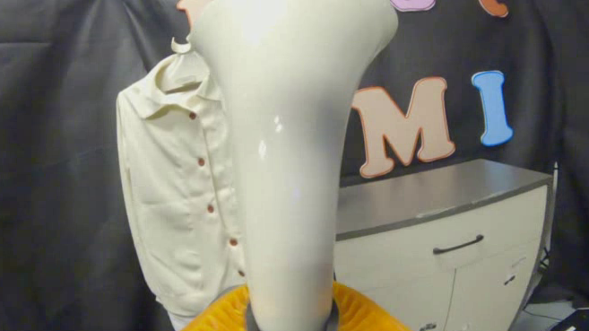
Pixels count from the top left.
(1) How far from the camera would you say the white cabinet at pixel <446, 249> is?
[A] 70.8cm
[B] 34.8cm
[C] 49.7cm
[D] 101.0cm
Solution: C
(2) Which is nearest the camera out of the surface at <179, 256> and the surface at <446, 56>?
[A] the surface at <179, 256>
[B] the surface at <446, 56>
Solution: A
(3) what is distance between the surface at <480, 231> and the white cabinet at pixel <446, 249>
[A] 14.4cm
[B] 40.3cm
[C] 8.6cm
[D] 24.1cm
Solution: C
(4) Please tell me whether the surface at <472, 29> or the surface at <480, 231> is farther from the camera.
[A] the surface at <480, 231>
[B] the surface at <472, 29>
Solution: B
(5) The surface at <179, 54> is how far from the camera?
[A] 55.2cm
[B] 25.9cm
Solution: A
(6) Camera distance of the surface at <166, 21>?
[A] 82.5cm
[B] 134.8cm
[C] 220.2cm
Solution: A
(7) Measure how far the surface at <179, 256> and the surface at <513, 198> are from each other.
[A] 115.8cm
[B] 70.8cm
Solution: B
